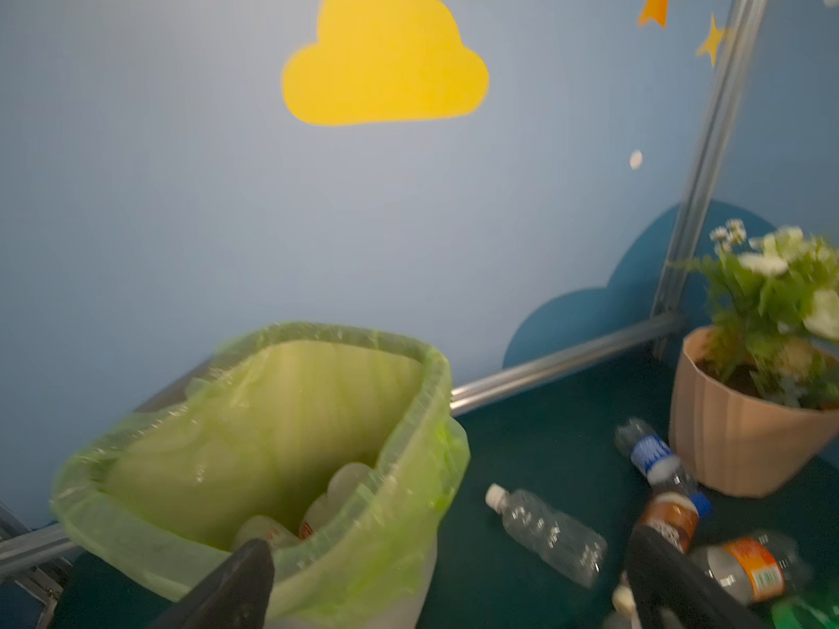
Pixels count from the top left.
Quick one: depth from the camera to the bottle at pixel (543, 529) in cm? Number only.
45.3
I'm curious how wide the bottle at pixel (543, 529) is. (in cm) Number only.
5.6
